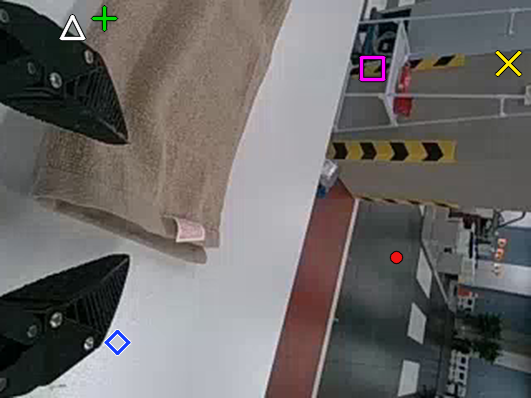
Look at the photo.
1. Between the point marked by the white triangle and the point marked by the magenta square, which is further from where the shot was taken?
The point marked by the magenta square
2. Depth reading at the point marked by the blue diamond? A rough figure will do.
24 cm
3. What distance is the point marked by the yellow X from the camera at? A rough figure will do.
208 cm
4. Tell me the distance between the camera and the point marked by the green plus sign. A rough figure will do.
22 cm
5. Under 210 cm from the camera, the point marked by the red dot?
No
